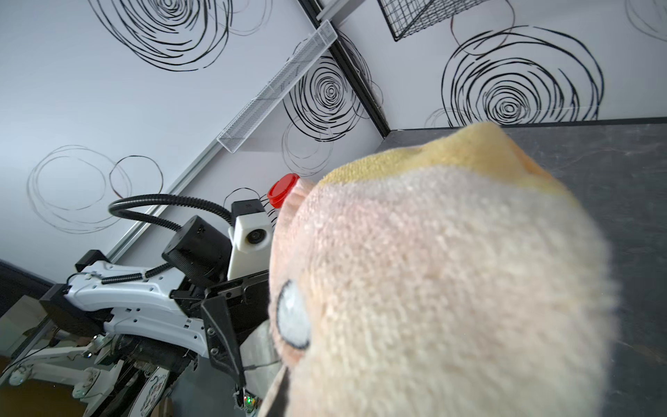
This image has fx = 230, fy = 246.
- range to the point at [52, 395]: 98.3 cm
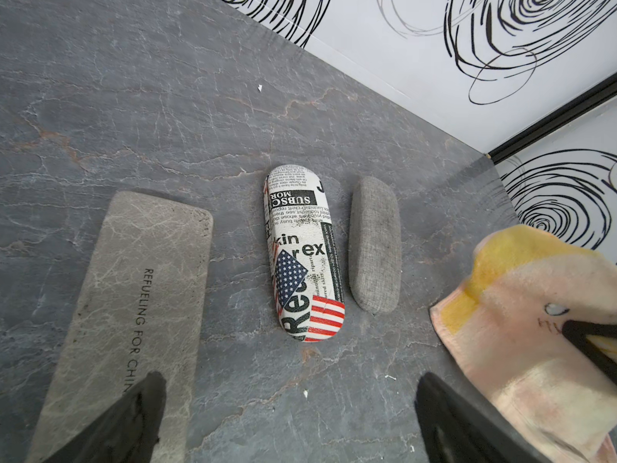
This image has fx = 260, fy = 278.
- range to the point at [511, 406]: 27.4 cm
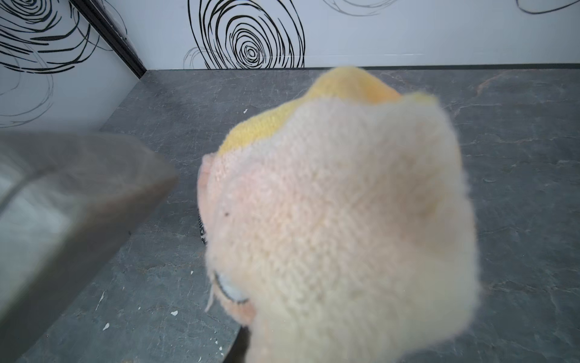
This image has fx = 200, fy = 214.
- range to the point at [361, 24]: 41.4 cm
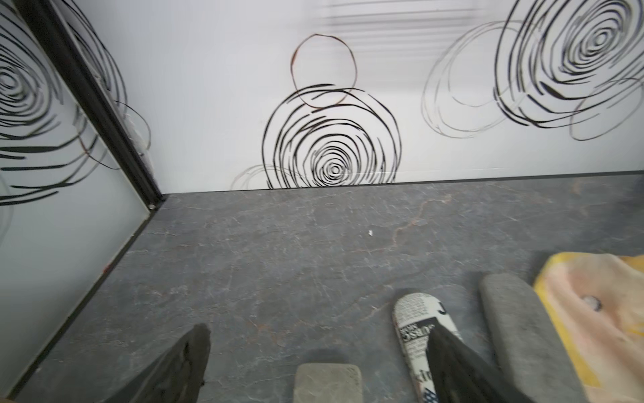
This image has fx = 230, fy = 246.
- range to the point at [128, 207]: 47.4 cm
